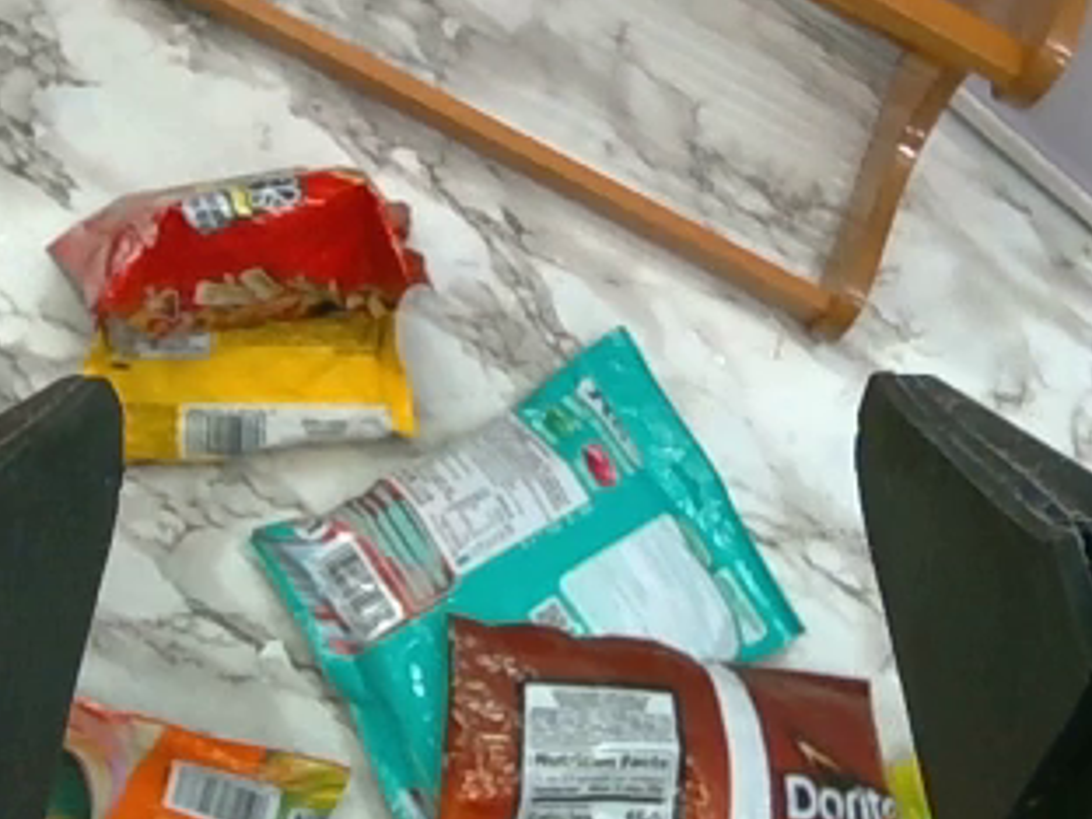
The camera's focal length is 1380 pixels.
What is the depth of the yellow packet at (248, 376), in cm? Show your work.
Physical span ≈ 4.2 cm
Endpoints: (245, 330), (254, 449)
Apparent span = √((254 - 245)² + (449 - 330)²) = 119 px
Depth = focal length × physical span / apparent span = 1380 × 4.2 / 119 = 48.7 cm
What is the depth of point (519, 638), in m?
0.458
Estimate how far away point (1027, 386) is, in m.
0.619
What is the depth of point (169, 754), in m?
0.432
